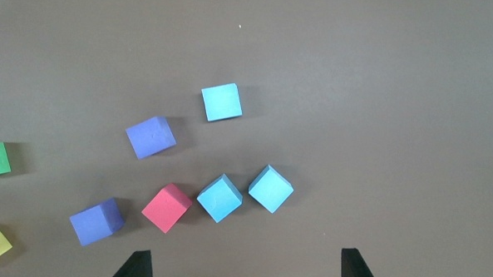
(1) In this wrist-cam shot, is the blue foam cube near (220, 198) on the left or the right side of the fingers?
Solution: left
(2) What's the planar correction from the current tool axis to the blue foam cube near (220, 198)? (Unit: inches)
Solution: left: 2.9 in and down: 4.0 in
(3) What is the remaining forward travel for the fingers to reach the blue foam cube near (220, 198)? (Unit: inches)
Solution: 16.6 in
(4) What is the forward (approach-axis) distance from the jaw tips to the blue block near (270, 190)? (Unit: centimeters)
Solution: 42.6 cm
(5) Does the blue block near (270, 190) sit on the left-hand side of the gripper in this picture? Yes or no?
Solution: no
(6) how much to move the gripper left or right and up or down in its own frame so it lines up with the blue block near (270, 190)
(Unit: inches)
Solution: right: 0.8 in and down: 3.4 in
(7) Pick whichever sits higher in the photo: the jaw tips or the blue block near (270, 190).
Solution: the blue block near (270, 190)
